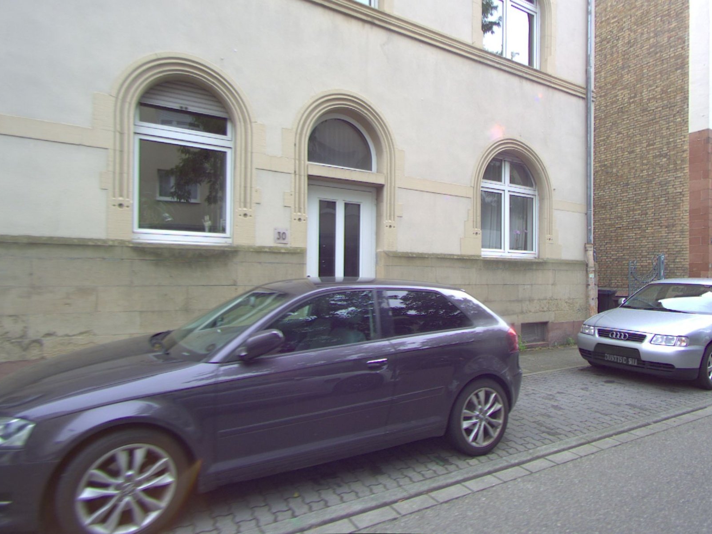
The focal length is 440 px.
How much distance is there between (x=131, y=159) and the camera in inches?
218

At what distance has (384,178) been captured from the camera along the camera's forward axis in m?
6.97

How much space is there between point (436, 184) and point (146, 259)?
4.61m

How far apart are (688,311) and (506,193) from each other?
13.5 ft

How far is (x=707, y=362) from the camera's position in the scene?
5733 millimetres

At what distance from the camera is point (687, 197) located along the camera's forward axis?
1257cm

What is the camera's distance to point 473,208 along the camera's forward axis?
7.90 metres

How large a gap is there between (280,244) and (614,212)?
1298cm

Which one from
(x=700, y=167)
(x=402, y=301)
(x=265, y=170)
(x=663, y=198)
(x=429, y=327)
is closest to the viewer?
(x=429, y=327)

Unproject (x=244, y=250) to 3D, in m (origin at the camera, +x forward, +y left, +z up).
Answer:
(5.86, 1.47, 0.21)

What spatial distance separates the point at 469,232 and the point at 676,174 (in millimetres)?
9342

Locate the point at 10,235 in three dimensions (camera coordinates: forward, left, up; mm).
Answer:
(4668, 3538, 308)

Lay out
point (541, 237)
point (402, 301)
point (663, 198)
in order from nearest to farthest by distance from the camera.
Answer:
point (402, 301), point (541, 237), point (663, 198)

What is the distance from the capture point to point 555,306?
8.91 m

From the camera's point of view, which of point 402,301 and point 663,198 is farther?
point 663,198

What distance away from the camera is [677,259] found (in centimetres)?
1277

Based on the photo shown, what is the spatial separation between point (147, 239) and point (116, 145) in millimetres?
1106

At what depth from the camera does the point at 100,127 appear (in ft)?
16.9

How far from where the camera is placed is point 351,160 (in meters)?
7.70

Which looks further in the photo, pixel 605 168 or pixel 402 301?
pixel 605 168

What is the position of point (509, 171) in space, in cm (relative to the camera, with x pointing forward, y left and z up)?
(918, -327, 195)

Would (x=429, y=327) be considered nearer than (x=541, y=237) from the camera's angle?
Yes

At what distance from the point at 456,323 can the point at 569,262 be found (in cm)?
673
